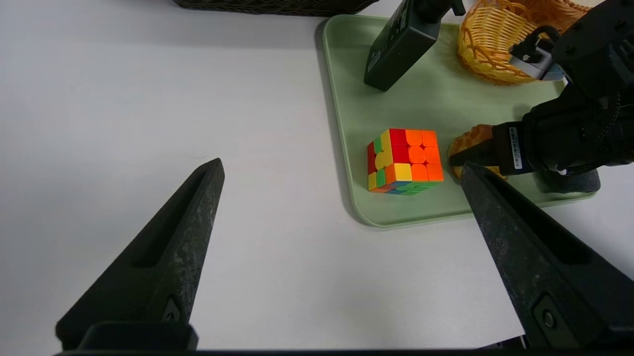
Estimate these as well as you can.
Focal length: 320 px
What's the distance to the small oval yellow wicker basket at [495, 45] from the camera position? 45 centimeters
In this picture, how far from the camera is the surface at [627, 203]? 46 centimeters
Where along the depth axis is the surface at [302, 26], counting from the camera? 39 centimeters
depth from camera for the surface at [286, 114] 35 centimeters
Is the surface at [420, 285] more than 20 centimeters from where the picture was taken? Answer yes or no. yes
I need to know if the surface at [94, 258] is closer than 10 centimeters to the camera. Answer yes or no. no
